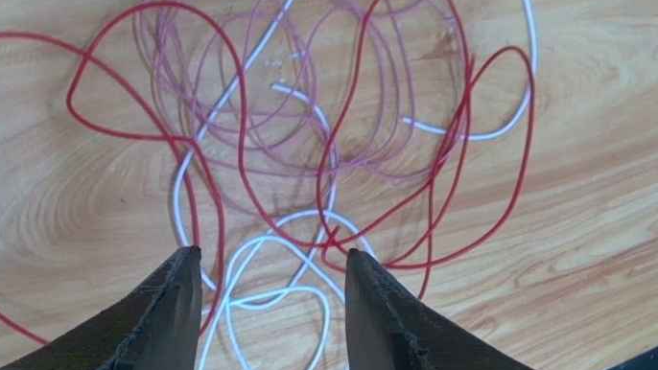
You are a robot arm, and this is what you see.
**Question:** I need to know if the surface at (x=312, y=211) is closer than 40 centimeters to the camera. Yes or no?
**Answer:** Yes

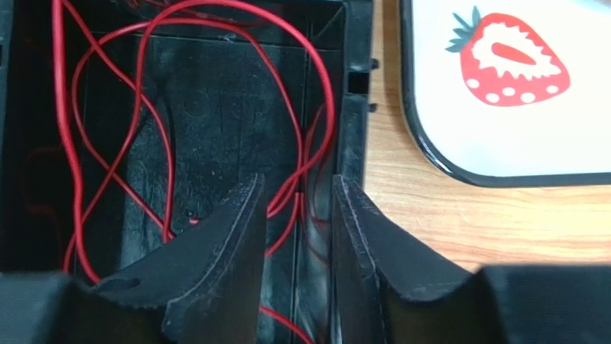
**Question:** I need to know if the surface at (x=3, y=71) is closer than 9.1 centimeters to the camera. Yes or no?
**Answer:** No

